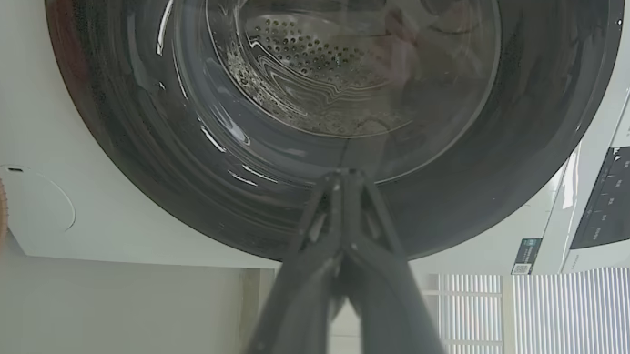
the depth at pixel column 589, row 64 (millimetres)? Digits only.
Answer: 367
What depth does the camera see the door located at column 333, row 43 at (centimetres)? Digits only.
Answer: 46.9
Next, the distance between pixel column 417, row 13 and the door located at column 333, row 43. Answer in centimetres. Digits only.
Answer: 9.3
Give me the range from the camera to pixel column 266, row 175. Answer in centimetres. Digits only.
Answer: 52.2
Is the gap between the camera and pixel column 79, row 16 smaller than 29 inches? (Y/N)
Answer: Y.
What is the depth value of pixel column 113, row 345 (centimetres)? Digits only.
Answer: 95.2
